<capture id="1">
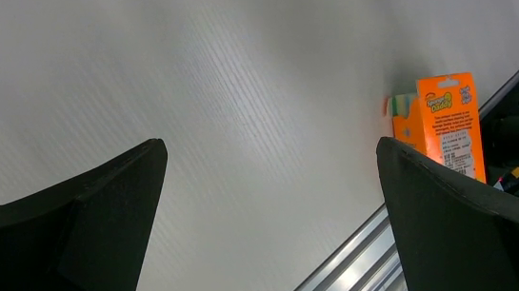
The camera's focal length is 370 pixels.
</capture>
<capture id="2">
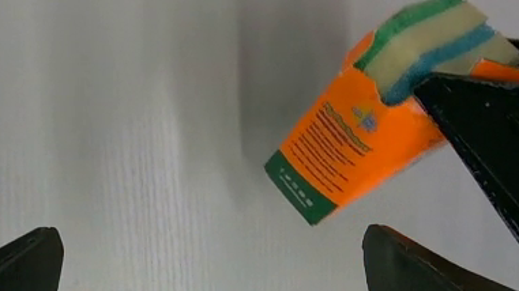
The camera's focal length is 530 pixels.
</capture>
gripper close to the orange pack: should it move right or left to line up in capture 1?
right

